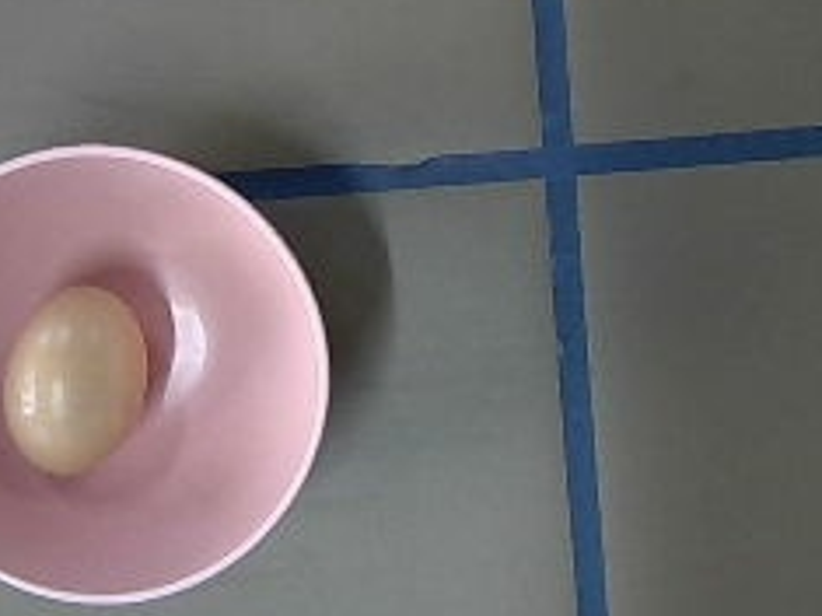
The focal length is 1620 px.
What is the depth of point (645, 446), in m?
0.523
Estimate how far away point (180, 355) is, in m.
0.519
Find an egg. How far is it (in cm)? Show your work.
Pixel: (75, 379)
Edge pixels: (11, 445), (139, 316)
Span in the image = √((139 − 11)² + (445 − 316)²) = 182 px
Physical span ≈ 5.4 cm
Distance = focal length × physical span / span in the image = 1620 × 5.4 / 182 = 48.1 cm
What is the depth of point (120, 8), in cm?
51.7
